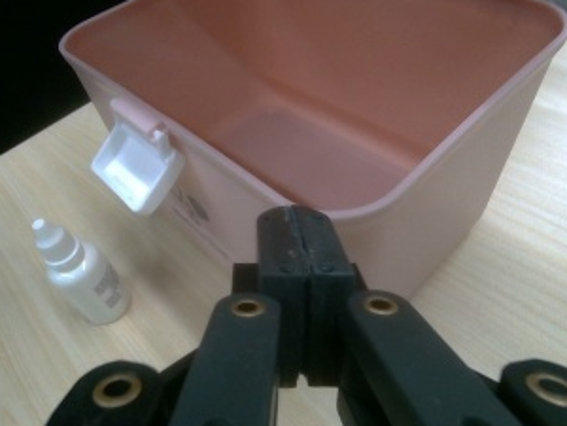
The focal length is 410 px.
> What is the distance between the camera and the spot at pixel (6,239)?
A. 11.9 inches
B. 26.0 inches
A
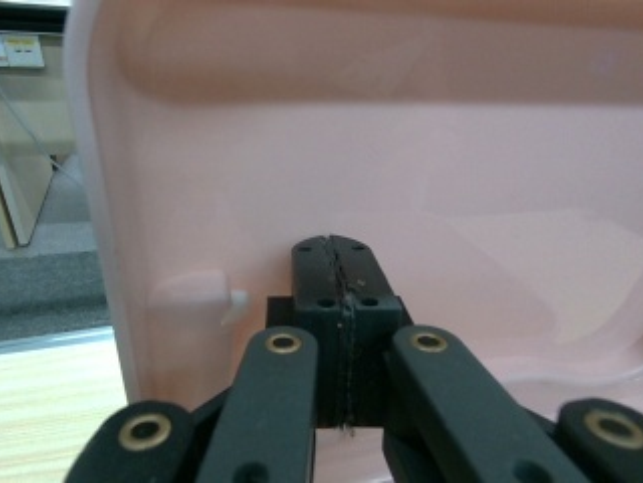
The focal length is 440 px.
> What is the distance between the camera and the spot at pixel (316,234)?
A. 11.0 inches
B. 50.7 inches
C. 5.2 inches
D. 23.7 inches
C
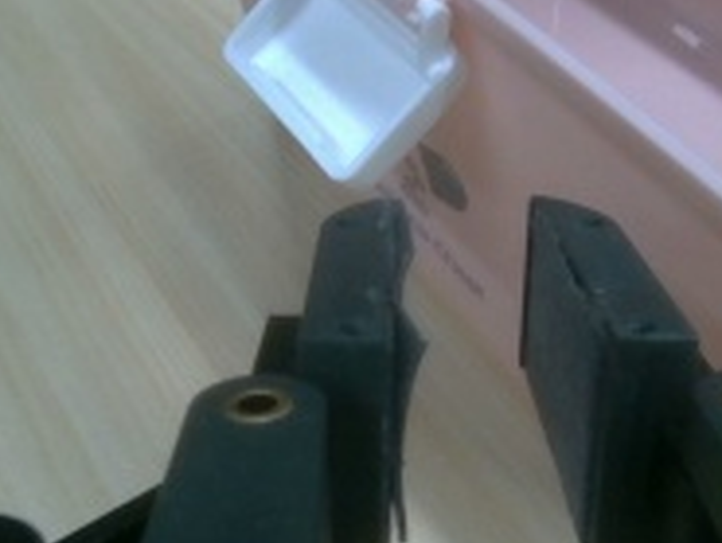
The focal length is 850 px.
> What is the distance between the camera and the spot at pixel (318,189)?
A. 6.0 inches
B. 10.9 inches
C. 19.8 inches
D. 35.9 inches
B
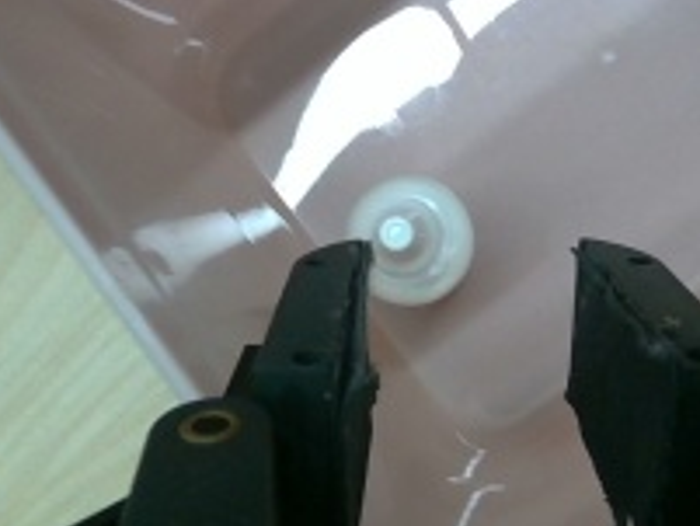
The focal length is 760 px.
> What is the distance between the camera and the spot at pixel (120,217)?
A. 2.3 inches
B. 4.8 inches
B
